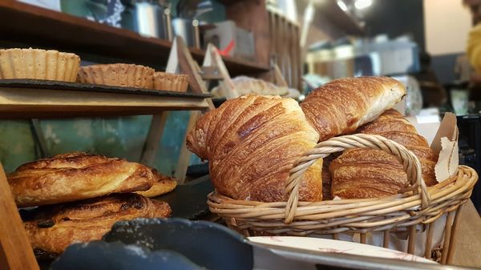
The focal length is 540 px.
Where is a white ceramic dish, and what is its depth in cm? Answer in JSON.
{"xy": [337, 247], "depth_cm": 57.4}
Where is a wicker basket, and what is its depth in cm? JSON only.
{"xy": [359, 211], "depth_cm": 63.4}
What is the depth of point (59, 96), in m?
0.71
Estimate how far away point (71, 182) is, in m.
0.70
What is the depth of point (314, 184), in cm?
71.3
